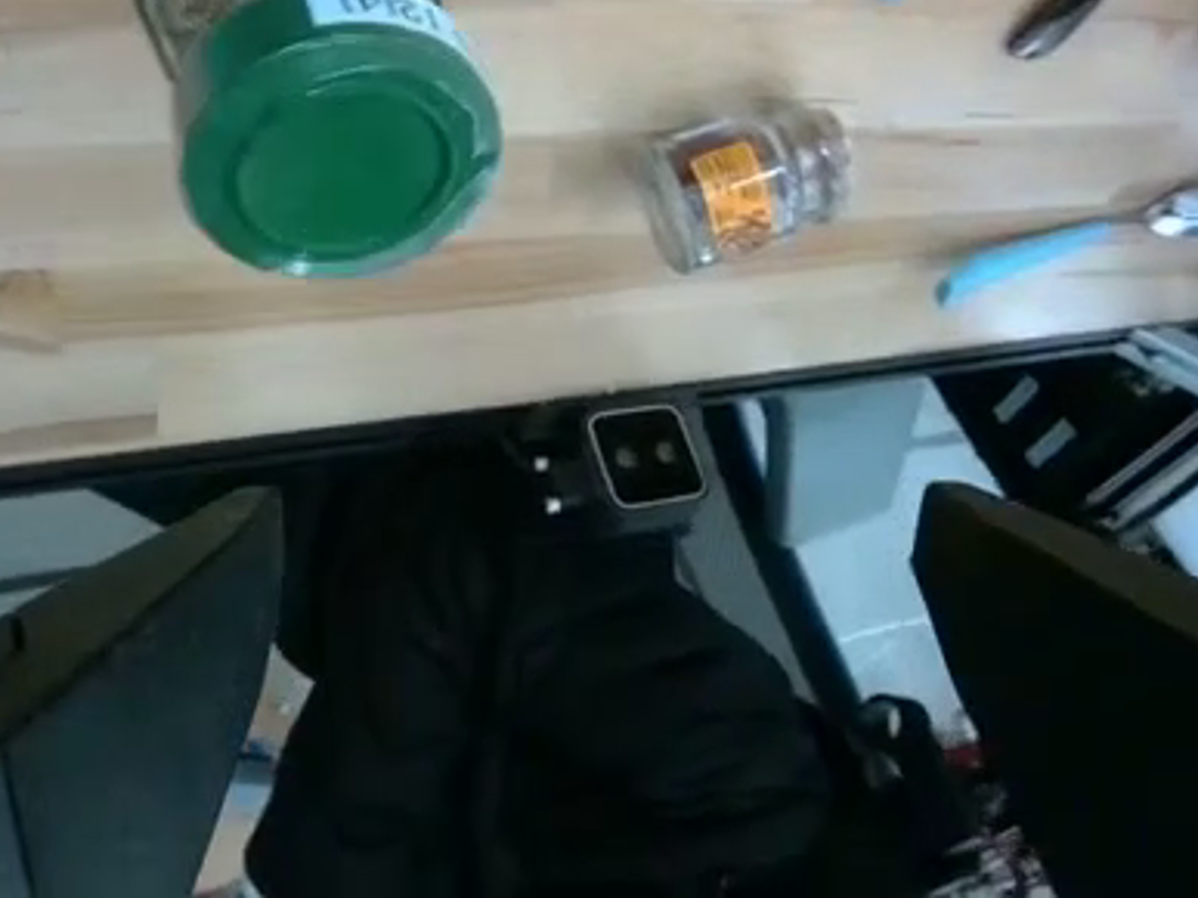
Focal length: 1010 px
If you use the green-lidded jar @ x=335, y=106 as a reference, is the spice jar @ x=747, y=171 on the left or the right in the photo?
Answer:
right
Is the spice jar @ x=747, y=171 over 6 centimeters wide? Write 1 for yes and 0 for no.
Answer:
0
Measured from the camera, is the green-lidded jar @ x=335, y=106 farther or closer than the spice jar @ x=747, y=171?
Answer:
closer
